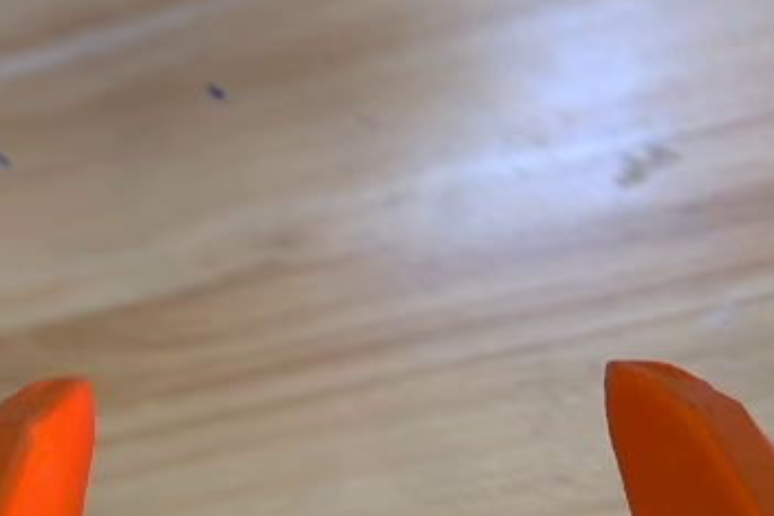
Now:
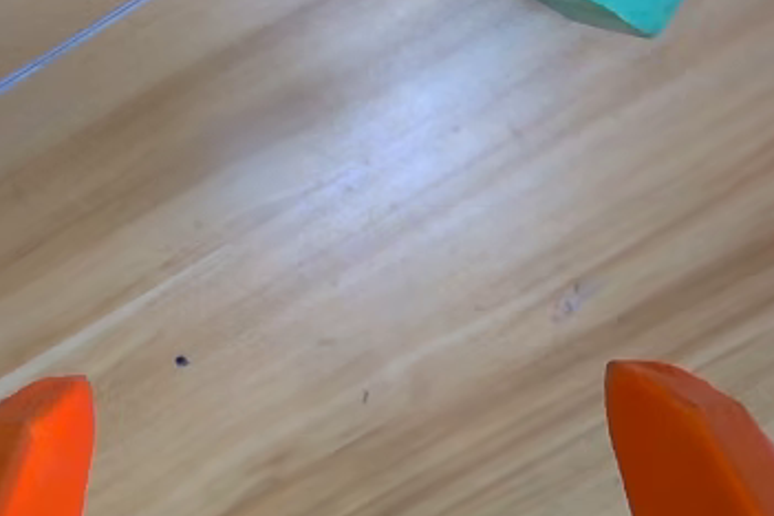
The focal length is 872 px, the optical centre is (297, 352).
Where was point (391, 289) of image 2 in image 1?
[452, 87]
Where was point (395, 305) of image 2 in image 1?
[452, 106]
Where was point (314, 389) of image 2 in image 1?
[342, 174]
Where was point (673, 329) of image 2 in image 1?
[745, 240]
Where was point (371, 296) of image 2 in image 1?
[430, 87]
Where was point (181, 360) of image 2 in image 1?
[217, 94]
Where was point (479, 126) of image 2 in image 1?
out of view
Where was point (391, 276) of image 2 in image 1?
[457, 71]
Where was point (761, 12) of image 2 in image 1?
out of view
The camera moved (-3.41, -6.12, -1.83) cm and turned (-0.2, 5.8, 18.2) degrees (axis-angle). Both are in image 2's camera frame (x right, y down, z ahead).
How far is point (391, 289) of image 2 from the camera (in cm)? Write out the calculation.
In image 1: (452, 87)
Lens distortion: small
Without the rotation = (452, 87) rotated by (0.2, -5.8, -18.2) degrees = (274, 65)
Parallax in y = 65 − 289 = -224 px
Pixels from centre = 65 − 352 = -287 px
Depth = (focal length × move down − pixels from centre × move ahead) ÷ parallax = (872 × (-6.12) − (-287) × (-1.83)) ÷ (-224) = (-5336.64 − 525.21) ÷ (-224) = -5861.85 ÷ (-224) = 26.2 cm
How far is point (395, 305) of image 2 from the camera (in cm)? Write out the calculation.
In image 1: (452, 106)
Lens distortion: small
Without the rotation = (452, 106) rotated by (0.2, -5.8, -18.2) degrees = (280, 83)
Parallax in y = 83 − 305 = -222 px
Pixels from centre = 83 − 352 = -269 px
Depth = (focal length × move down − pixels from centre × move ahead) ÷ parallax = (872 × (-6.12) − (-269) × (-1.83)) ÷ (-222) = (-5336.64 − 492.27) ÷ (-222) = -5828.91 ÷ (-222) = 26.3 cm
